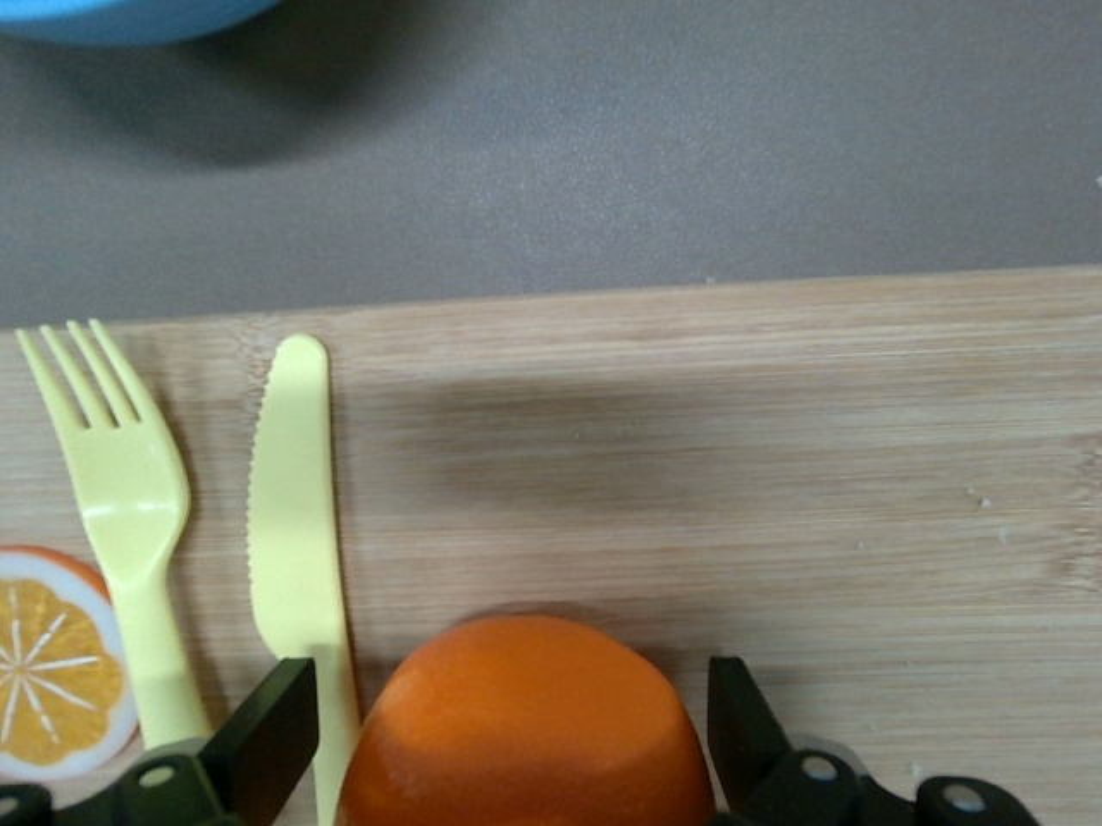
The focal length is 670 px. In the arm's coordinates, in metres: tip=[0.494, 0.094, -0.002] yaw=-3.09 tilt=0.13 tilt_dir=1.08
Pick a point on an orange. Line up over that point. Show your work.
Orange: pixel (519, 721)
Spot straight below the gripper: (514, 672)
Offset right in the image ≈ 0.007 m
Offset up in the image ≈ 0.019 m, ignoring height (the point only appears below the landing spot because of the viewpoint)
Image right, in the arm's axes = (cos(yaw), sin(yaw)) = (cos(-3.09), sin(-3.09)) = (-0.999, -0.052)
Image up, in the arm's axes = (-sin(yaw), cos(yaw)) = (0.052, -0.999)
Move = offset right × image right + offset up × image up = 0.007 × (-0.999, -0.052) + 0.019 × (0.052, -0.999) = (-0.006, -0.019) m
New position = tip + move = (0.494, 0.094) + (-0.006, -0.019) = (0.488, 0.075) m
Length of the move = √((-0.006)² + (-0.019)²) = 0.01992 m
Lined up before the move (within 0.02 m)? 0.01992 < 0.02, so yes
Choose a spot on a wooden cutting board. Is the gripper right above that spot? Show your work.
Wooden cutting board: pixel (832, 482)
Spot straight below the gripper: (514, 672)
Offset right in the image ≈ 0.072 m
Offset up in the image ≈ 0.050 m
Image right, in the arm's axes = (cos(yaw), sin(yaw)) = (cos(-3.09), sin(-3.09)) = (-0.999, -0.052)
Image up, in the arm's axes = (-sin(yaw), cos(yaw)) = (0.052, -0.999)
Move = offset right × image right + offset up × image up = 0.072 × (-0.999, -0.052) + 0.050 × (0.052, -0.999) = (-0.069, -0.054) m
New position = tip + move = (0.494, 0.094) + (-0.069, -0.054) = (0.425, 0.040) m
Length of the move = √((-0.069)² + (-0.054)²) = 0.088 m
Lined up (within 0.02 m)? 0.088 ≥ 0.02, so no
